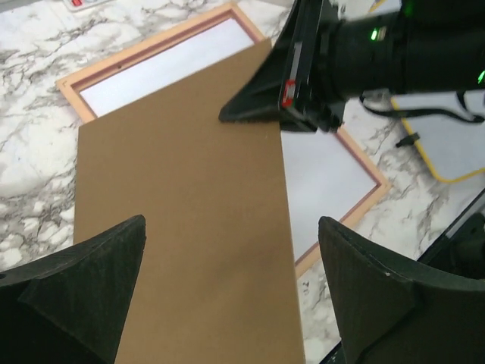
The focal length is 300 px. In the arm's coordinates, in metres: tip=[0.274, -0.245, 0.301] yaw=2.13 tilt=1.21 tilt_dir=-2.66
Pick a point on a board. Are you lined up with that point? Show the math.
Board: at (334, 181)
Going straight down, the gripper lands at: (209, 249)
Gap right in the picture ≈ 0.222 m
Gap up in the picture ≈ 0.136 m
Picture right, in the arm's axes = (cos(yaw), sin(yaw)) = (cos(2.13), sin(2.13)) = (-0.531, 0.848)
Picture up, in the arm's axes = (-sin(yaw), cos(yaw)) = (-0.848, -0.531)
Move = gap right × picture right + gap up × picture up = 0.222 × (-0.531, 0.848) + 0.136 × (-0.848, -0.531) = (-0.233, 0.116) m
Target = tip + move = (0.274, -0.245) + (-0.233, 0.116) = (0.041, -0.129) m
Length of the move = √((-0.233)² + 0.116²) = 0.260 m
Lined up (within 0.02 m)? 0.260 ≥ 0.02, so no
